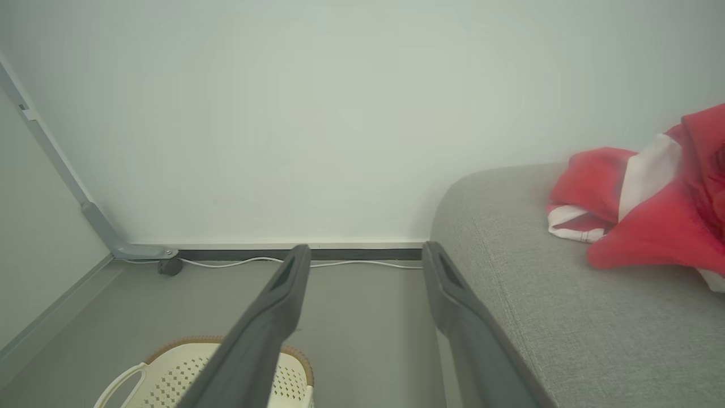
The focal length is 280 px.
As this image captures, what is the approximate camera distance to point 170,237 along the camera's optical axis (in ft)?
2.846

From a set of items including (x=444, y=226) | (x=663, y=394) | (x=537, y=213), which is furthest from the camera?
(x=444, y=226)

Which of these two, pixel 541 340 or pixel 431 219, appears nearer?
pixel 541 340

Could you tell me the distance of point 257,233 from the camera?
829 millimetres

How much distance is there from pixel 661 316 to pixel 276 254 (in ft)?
2.664

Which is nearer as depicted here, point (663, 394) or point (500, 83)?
point (663, 394)

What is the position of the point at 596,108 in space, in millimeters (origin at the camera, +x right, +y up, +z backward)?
(474, 237, -546)

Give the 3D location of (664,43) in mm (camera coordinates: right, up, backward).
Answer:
(548, 330, -463)

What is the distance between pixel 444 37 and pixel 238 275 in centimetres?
78.8

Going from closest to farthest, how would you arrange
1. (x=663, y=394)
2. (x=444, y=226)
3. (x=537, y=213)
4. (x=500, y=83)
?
(x=663, y=394) < (x=537, y=213) < (x=444, y=226) < (x=500, y=83)

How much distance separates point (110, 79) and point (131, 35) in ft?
0.397

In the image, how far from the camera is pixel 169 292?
0.792 meters

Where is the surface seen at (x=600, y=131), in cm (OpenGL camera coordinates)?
(50.4, 19.8, -57.2)

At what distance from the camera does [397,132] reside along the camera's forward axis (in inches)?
24.27

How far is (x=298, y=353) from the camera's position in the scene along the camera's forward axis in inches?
17.05

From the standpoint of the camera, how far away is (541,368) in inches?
8.35

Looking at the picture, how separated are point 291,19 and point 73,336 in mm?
928

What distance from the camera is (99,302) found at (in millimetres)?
781

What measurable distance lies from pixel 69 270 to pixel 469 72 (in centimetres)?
110.3

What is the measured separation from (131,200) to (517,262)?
97.7cm

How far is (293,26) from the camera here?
1.686 feet

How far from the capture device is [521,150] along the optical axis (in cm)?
61.3
